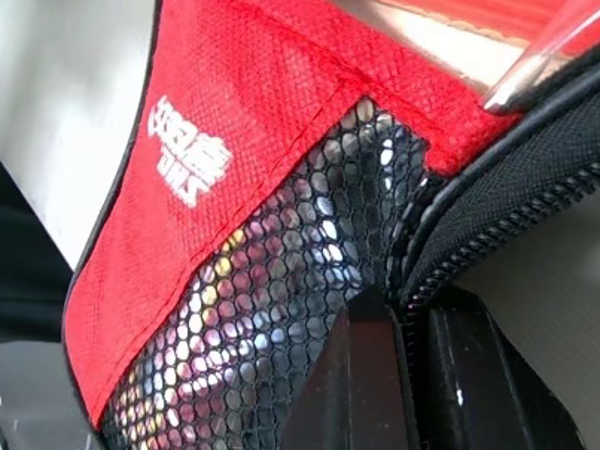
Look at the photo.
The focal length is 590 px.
Input: I'm checking: pixel (523,55) further than 4 centimeters from the camera? Yes or no?
Output: Yes
Input: I'm checking: pixel (256,243) further than 20 centimeters from the camera? Yes or no?
Output: No
Input: I'm checking: pixel (109,365) further than 11 centimeters from the camera? Yes or no?
Output: Yes
Input: I'm checking: pixel (311,23) further than 23 centimeters from the camera? Yes or no?
Output: No
Input: I'm checking: pixel (295,146) further than 4.7 centimeters from the camera? Yes or no?
Output: Yes
Input: I'm checking: pixel (492,341) further than 4 centimeters from the camera? Yes or no?
Output: Yes
Input: Checking: how far is pixel (300,58) from my camera right now in centimetres? Just the number.
Output: 10.4
